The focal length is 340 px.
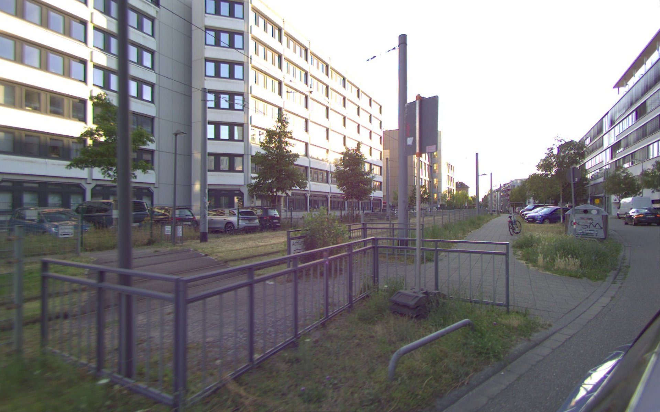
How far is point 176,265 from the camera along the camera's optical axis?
28.6ft

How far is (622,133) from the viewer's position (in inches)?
2427

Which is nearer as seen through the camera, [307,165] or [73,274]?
[73,274]

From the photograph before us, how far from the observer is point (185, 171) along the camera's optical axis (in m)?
36.6

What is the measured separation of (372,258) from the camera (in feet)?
30.4

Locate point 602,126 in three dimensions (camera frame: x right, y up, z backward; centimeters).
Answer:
(6112, 1605, -7527)

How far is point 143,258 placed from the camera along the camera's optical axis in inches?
389

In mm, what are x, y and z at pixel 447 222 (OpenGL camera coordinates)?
(7252, -1155, -20288)

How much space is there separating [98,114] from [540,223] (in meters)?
27.7

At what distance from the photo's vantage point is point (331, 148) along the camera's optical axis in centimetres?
5267

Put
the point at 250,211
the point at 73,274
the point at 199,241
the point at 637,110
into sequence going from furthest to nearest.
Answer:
1. the point at 637,110
2. the point at 250,211
3. the point at 199,241
4. the point at 73,274

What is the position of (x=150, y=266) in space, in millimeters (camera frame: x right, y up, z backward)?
(-4404, -1547, -8553)

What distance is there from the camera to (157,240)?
14.4 metres

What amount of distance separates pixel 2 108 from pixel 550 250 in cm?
3266

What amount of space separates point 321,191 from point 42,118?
32.1 metres

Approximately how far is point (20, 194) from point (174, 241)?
19.2m

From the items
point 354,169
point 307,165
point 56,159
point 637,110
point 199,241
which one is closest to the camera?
point 199,241

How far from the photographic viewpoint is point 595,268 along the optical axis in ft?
25.9

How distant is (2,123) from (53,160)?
3681 mm

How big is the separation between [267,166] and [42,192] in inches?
684

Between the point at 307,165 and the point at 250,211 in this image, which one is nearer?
the point at 250,211

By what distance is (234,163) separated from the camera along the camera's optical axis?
3586 cm

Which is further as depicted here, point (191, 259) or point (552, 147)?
point (552, 147)
